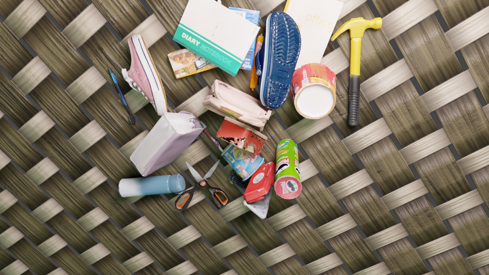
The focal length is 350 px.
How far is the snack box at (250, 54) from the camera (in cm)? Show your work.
Edge pixels: (247, 9), (240, 68)
True size parallel to the image plane: about 16.3 cm
Size in the image = sqrt((247 - 240)^2 + (68 - 9)^2) = 59 px
Depth = focal length * true size / size in the image = 350 * 16.3 / 59 = 96.7 cm
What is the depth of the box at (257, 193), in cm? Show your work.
Edge pixels: (272, 161), (260, 218)
True size parallel to the image plane: about 17.7 cm
Size in the image = sqrt((272 - 260)^2 + (218 - 161)^2) = 58 px
Depth = focal length * true size / size in the image = 350 * 17.7 / 58 = 106.8 cm
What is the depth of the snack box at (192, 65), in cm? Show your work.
Edge pixels: (176, 77), (216, 66)
True size parallel to the image plane: about 12.2 cm
Size in the image = sqrt((216 - 176)^2 + (77 - 66)^2) = 41 px
Depth = focal length * true size / size in the image = 350 * 12.2 / 41 = 104.1 cm
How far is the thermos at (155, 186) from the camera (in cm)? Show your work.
Edge pixels: (118, 187), (185, 183)
True size parallel to the image plane: about 22.8 cm
Size in the image = sqrt((185 - 118)^2 + (187 - 183)^2) = 67 px
Depth = focal length * true size / size in the image = 350 * 22.8 / 67 = 119.1 cm
